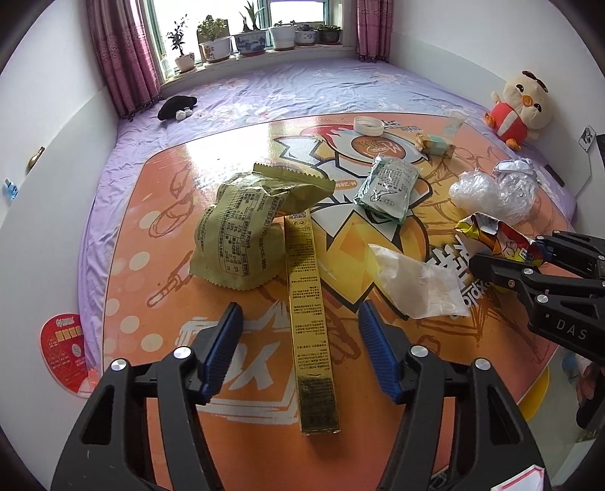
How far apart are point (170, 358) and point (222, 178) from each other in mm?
174

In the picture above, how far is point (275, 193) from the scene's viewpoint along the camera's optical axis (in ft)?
0.370

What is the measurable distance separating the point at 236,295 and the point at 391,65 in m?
2.146

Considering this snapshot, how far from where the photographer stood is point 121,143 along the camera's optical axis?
808 mm

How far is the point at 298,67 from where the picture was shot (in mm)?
1254

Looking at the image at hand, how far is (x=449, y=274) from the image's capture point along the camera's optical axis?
0.133 metres

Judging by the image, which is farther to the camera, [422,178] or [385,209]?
[422,178]

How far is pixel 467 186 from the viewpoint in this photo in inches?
6.03

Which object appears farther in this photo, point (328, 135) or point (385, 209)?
point (328, 135)

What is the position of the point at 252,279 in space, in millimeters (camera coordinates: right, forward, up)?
(-27, 126, -17)

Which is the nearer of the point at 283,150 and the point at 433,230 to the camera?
the point at 433,230

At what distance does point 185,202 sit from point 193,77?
60.79 inches

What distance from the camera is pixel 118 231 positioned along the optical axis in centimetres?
16.7

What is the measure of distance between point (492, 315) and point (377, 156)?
176 mm

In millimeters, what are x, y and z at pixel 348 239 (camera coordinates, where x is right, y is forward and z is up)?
(32, 155, 6)

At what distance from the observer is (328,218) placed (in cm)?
16.7

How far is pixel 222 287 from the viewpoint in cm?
13.5
